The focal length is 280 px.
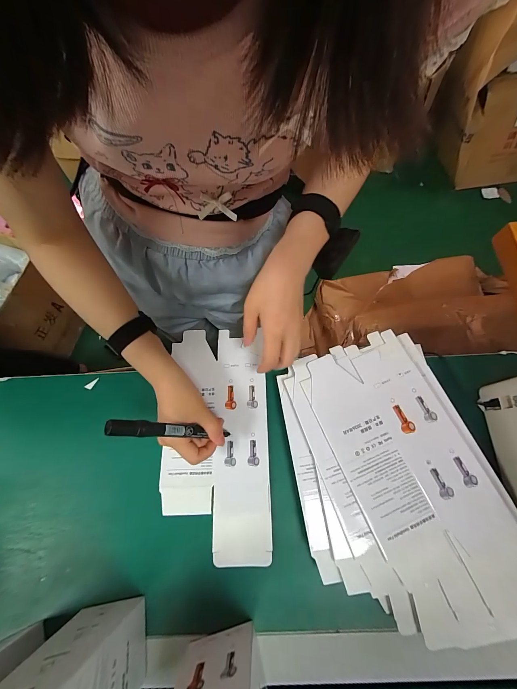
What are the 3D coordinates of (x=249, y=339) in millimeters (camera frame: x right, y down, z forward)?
(-10, -6, 336)

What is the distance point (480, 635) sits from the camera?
0.26 m

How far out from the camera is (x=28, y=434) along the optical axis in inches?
15.50

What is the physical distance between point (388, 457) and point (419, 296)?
918 mm

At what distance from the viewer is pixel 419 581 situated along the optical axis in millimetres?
270

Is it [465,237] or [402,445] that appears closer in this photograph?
[402,445]

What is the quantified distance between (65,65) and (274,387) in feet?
1.11

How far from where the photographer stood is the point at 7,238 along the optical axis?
1.08 m

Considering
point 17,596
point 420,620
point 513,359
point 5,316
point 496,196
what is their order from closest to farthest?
1. point 420,620
2. point 17,596
3. point 513,359
4. point 5,316
5. point 496,196

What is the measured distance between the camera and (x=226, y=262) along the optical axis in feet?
1.30

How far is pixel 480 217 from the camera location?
5.045ft

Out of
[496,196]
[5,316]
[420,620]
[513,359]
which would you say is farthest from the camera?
[496,196]

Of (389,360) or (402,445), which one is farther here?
(389,360)

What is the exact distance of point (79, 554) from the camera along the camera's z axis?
1.139 ft

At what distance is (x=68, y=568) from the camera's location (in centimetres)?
33.4

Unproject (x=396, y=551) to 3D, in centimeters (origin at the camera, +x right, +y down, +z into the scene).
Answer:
(13.6, 20.4, 27.4)

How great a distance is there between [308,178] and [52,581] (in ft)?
1.85

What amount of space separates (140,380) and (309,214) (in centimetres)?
36.3

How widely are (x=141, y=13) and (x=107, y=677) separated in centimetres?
44.9

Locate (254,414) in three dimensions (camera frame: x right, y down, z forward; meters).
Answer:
(-0.006, 0.095, 0.374)

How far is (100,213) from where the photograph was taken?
37.1cm

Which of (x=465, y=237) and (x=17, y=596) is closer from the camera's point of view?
(x=17, y=596)

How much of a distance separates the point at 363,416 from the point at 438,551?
0.14 meters
